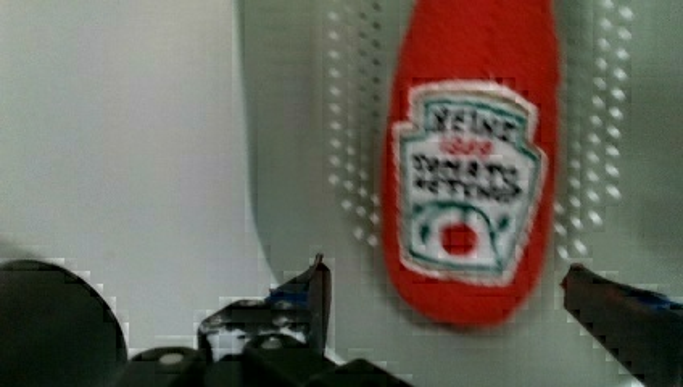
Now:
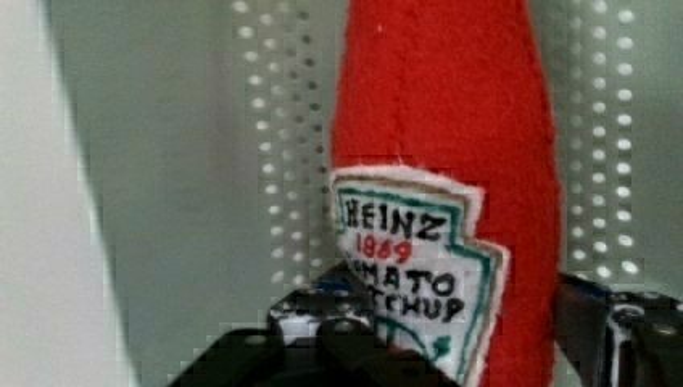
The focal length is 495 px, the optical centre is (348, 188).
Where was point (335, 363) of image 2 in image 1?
on the gripper
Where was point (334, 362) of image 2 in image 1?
on the gripper
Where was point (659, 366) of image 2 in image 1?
on the gripper
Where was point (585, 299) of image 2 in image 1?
on the gripper
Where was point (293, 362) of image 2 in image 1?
on the gripper
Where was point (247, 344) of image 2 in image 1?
on the gripper
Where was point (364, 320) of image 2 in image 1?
on the gripper
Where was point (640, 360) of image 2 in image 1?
on the gripper
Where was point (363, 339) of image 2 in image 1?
on the gripper
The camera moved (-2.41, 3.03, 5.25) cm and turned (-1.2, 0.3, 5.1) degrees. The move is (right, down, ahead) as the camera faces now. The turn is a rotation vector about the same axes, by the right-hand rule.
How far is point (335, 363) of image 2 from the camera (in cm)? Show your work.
In image 1: it moves with the camera, so can't triangulate
Estimated depth ≈ 9.8 cm
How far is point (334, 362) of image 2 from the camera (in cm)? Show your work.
In image 1: it moves with the camera, so can't triangulate
Estimated depth ≈ 9.8 cm
